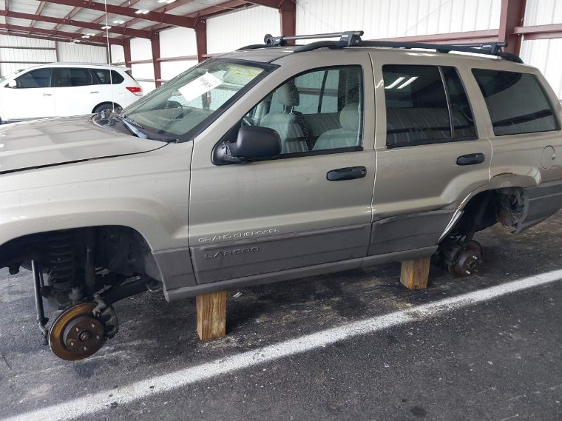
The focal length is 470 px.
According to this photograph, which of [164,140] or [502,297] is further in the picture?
[502,297]

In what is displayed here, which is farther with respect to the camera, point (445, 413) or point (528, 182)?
point (528, 182)

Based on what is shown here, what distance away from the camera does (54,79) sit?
11.2 m

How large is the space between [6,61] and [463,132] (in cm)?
3480

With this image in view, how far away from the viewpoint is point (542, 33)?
825cm

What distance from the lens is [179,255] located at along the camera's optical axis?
2548mm

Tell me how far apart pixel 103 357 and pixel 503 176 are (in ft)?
9.94

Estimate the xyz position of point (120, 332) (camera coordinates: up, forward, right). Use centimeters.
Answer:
(-81, 312, -107)

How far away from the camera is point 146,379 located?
2.64 meters

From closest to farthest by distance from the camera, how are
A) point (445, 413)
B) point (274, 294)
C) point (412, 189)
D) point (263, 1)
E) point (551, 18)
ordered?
point (445, 413) < point (412, 189) < point (274, 294) < point (551, 18) < point (263, 1)

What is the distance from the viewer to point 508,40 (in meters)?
8.51

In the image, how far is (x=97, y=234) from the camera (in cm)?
263

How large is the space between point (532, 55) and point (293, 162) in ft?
25.6

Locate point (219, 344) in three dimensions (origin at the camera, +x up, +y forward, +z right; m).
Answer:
(-0.85, 3.00, -0.39)

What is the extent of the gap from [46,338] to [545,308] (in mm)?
3448

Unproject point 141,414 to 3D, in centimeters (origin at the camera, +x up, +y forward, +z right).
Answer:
(-103, 236, -70)

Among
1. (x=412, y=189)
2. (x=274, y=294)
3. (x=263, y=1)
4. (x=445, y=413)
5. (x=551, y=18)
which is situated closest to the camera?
(x=445, y=413)

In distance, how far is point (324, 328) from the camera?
10.6 feet

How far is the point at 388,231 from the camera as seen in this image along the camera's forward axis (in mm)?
3154

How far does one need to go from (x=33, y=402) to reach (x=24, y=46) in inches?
1391

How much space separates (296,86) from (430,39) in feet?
27.1

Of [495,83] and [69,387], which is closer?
[69,387]

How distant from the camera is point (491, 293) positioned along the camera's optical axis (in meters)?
3.81
